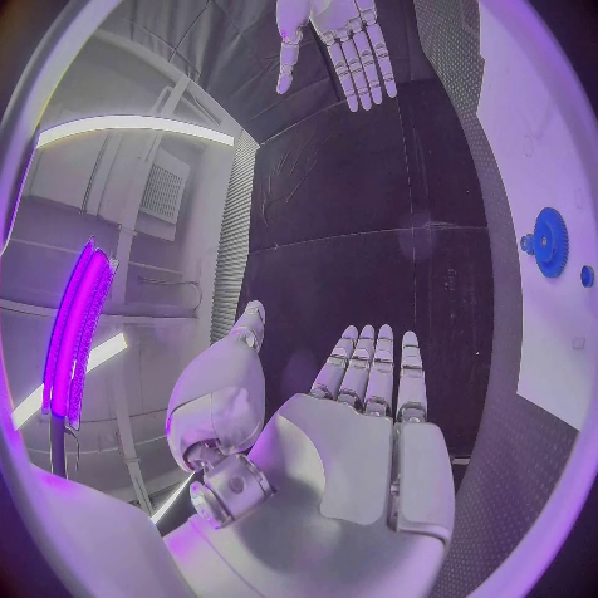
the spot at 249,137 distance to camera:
127.5cm
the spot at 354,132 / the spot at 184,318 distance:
184.4cm
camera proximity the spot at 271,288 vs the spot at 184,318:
the spot at 271,288
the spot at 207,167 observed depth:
143.6cm
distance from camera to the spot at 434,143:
51.8cm
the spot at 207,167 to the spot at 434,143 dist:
190.1cm
